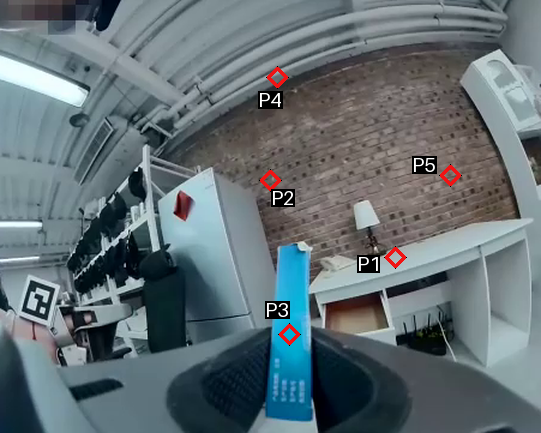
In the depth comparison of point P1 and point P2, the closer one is point P1.
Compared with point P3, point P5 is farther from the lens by 89 centimetres.
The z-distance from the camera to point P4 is 158 centimetres.
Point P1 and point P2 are 111 centimetres apart.
